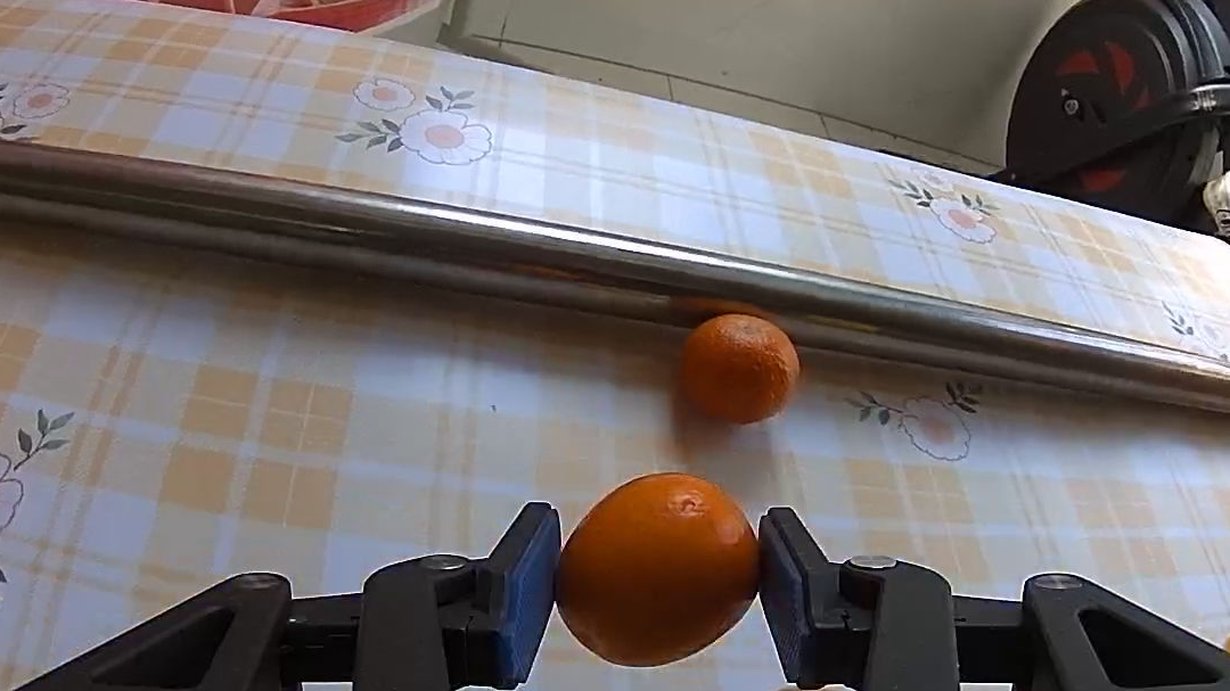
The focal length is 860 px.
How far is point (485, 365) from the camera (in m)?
0.263
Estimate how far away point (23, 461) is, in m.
0.185
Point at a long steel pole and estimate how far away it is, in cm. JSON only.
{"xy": [243, 214], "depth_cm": 24.7}
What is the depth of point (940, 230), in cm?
41.4
